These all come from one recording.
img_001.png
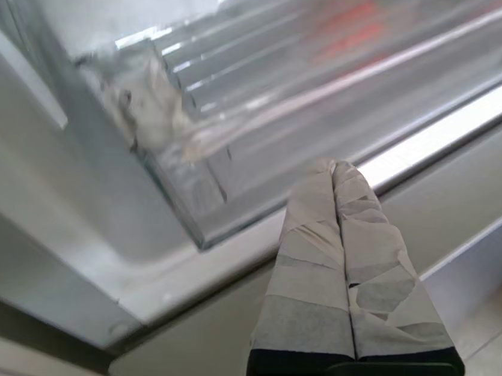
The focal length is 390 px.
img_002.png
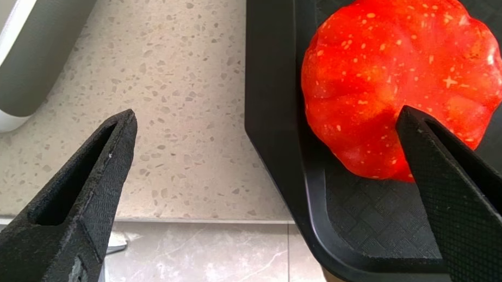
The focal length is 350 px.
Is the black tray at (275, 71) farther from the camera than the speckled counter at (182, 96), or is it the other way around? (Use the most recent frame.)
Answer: the speckled counter
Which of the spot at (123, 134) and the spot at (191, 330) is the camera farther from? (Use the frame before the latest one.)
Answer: the spot at (191, 330)
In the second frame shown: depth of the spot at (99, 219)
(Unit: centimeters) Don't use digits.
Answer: nine centimetres
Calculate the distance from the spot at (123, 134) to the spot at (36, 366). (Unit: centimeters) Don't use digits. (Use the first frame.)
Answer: fourteen centimetres
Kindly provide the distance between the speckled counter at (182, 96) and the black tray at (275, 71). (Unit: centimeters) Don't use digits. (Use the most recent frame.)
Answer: seven centimetres
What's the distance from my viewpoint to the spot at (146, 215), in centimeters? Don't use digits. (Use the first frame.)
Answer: twenty-three centimetres
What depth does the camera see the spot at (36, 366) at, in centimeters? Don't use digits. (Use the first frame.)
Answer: twenty-three centimetres
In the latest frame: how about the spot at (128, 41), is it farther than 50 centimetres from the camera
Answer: no
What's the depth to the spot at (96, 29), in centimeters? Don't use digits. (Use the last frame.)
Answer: twenty-three centimetres
